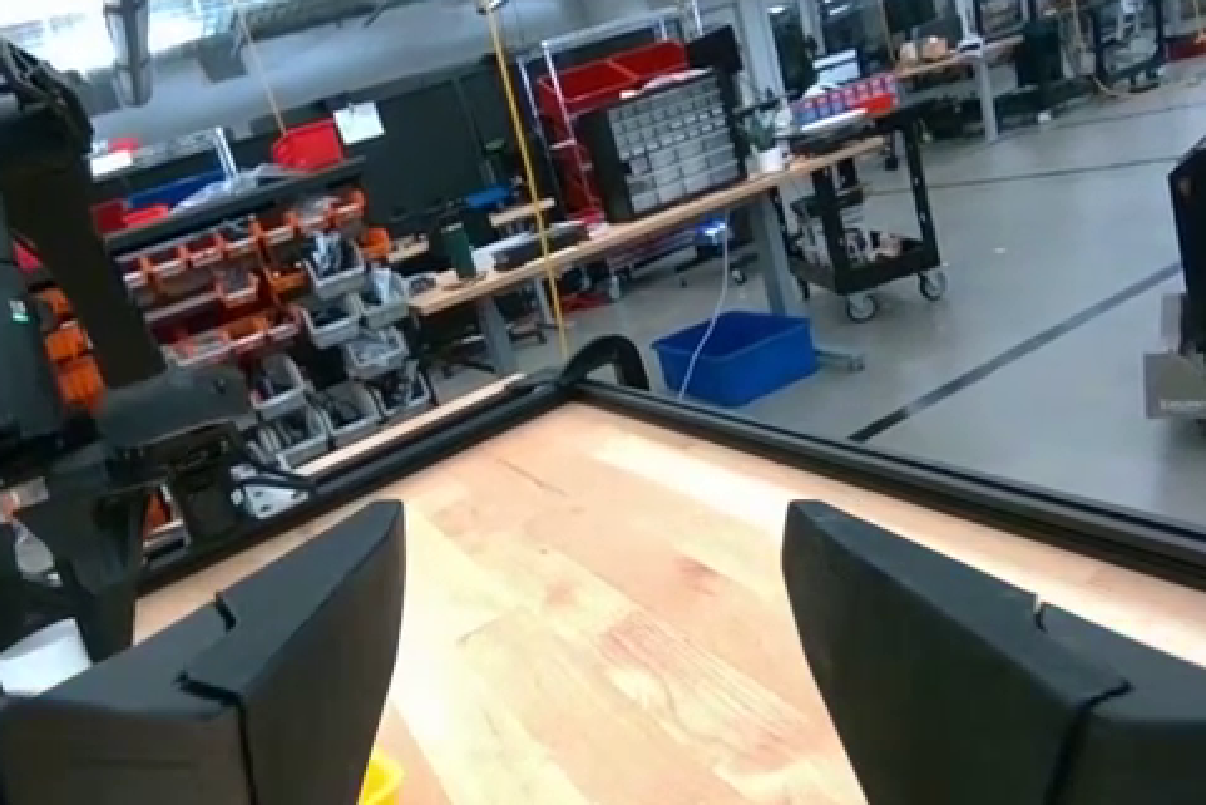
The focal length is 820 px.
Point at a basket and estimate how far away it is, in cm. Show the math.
Location: (755, 359)
Opposite edges: (669, 384), (809, 329)
Size in pixels = sqrt((809 - 669)^2 + (384 - 329)^2) = 150 px
Real size: about 53.5 cm
Distance = focal length * real size / size in pixels = 820 * 53.5 / 150 = 292.5 cm
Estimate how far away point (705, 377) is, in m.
2.908
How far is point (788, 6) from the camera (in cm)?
481.6
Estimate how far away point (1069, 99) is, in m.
4.957
